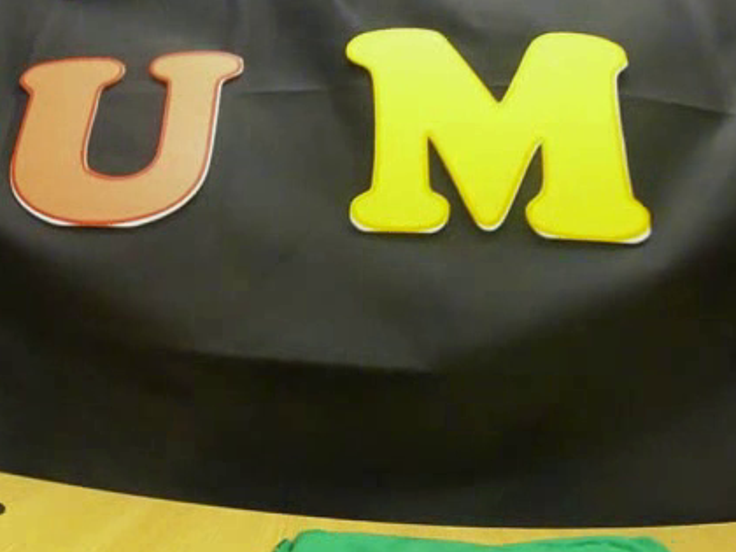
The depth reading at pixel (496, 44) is 65 cm.
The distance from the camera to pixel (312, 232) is 63 cm.
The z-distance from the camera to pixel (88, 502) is 44 cm.
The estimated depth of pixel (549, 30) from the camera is 64 cm.
